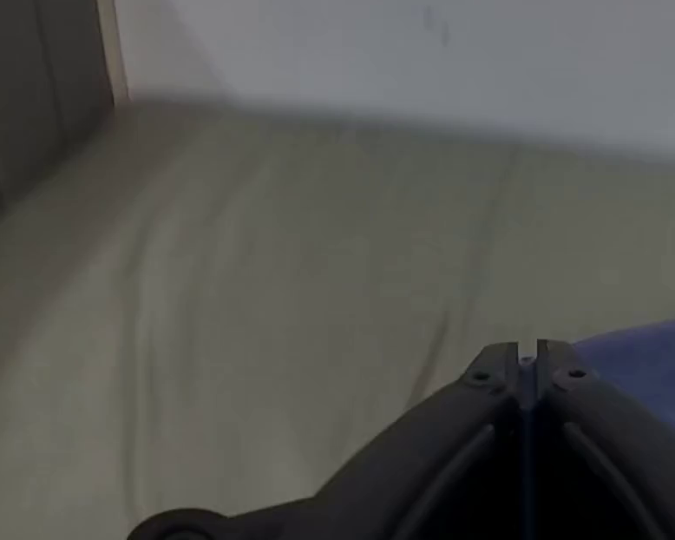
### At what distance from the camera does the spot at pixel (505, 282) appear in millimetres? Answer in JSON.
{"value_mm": 505}

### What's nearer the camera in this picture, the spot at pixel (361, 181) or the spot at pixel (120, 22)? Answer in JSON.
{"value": "spot at pixel (361, 181)"}

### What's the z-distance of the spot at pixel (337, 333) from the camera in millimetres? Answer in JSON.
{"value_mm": 477}

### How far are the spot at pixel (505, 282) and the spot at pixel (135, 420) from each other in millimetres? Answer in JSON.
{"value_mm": 387}

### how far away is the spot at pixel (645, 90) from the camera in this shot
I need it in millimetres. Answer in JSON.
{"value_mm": 614}

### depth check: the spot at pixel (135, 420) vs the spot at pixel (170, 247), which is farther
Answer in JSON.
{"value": "spot at pixel (170, 247)"}

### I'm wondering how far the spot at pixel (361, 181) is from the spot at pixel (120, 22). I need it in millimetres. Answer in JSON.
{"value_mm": 567}

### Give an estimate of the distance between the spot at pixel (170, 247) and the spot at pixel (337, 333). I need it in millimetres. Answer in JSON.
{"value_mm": 230}

